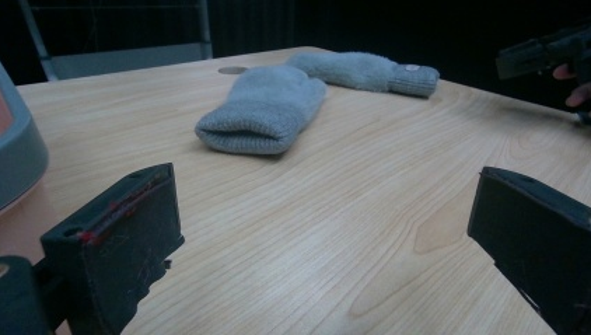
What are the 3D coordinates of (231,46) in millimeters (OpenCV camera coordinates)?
(-359, -680, 1710)

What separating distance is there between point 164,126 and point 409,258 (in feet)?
0.825

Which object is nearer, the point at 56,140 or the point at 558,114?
the point at 56,140

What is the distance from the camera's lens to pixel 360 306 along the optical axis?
0.473 ft

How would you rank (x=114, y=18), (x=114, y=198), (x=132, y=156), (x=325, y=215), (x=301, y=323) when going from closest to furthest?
(x=114, y=198) < (x=301, y=323) < (x=325, y=215) < (x=132, y=156) < (x=114, y=18)

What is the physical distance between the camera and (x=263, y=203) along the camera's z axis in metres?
0.207

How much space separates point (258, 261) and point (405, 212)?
10.4 centimetres

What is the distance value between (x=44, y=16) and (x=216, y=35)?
72.5cm

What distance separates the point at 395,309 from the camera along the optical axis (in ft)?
0.472

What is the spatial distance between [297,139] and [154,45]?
1.487 m

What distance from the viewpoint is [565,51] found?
0.928ft

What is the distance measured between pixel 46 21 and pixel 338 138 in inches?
58.57

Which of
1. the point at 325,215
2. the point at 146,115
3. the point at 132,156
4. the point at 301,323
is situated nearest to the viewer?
the point at 301,323

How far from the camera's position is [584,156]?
28.4 centimetres

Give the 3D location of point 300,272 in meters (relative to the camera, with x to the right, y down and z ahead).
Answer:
(0.003, 0.055, 0.160)

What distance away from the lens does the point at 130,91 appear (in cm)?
38.8

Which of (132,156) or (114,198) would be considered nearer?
(114,198)

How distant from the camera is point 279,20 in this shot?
170.4cm

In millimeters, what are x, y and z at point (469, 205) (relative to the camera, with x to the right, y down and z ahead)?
(122, 27, 212)

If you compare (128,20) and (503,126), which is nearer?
(503,126)

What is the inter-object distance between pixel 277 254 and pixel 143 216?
108 millimetres

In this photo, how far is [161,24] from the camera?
1.452 metres

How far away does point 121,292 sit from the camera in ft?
0.213
